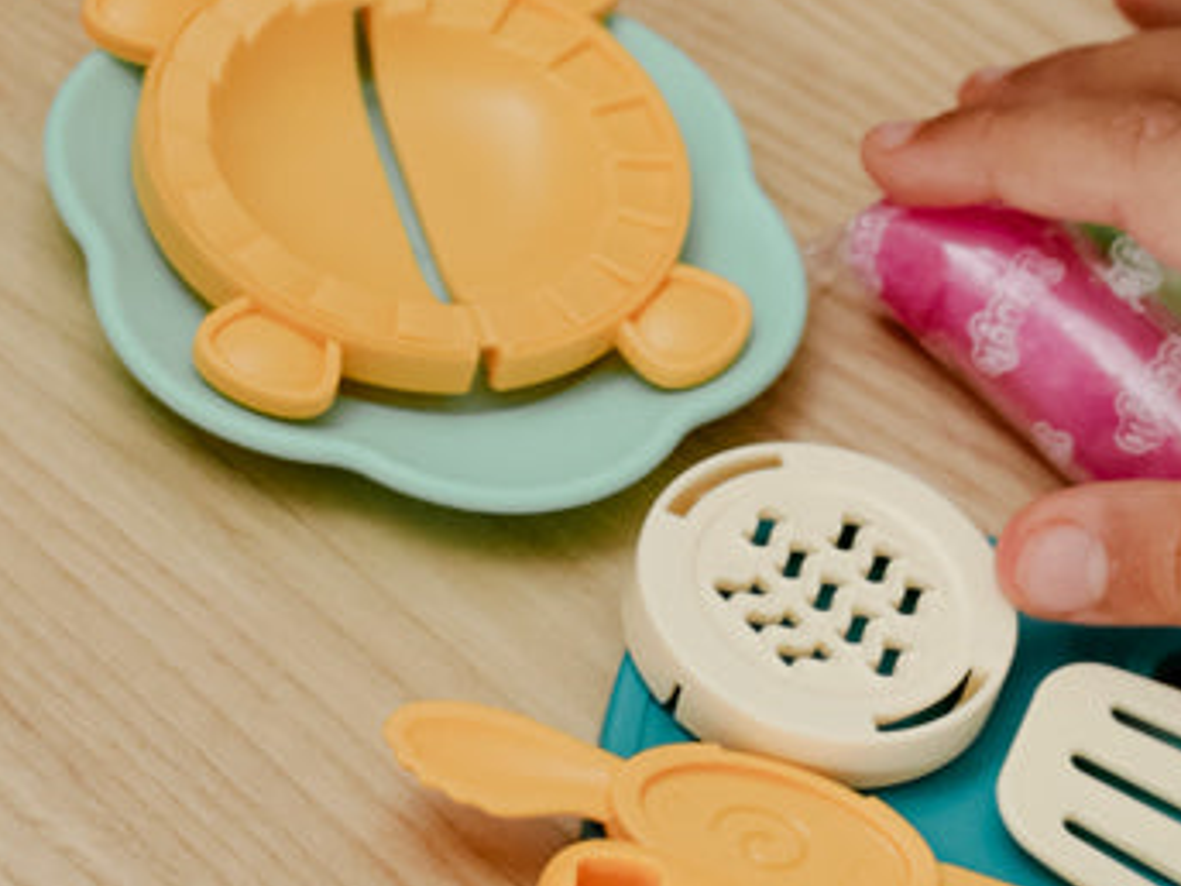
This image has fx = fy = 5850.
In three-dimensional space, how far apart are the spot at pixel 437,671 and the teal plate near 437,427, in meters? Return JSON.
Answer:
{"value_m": 0.036}
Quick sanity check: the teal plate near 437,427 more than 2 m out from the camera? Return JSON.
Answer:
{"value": false}
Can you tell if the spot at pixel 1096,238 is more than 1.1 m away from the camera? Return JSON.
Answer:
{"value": false}
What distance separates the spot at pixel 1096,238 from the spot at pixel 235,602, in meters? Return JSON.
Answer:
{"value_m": 0.131}
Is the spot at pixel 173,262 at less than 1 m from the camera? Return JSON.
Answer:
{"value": true}
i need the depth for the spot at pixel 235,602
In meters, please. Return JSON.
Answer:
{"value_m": 0.740}
